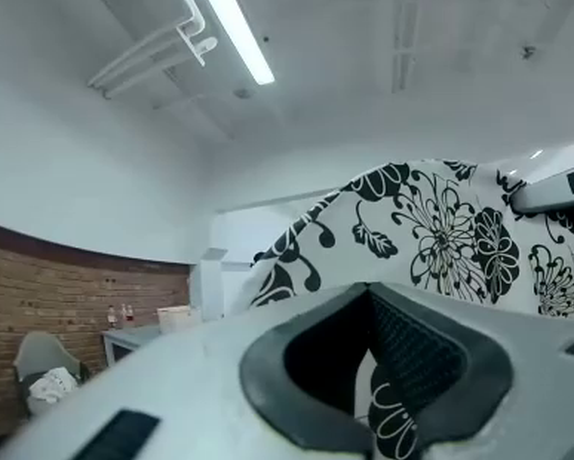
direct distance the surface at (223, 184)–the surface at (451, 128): 3.22 m
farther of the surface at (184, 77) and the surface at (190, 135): the surface at (190, 135)
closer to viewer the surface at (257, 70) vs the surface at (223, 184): the surface at (257, 70)
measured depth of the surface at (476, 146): 1.95 m
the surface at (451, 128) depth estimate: 2.09 m
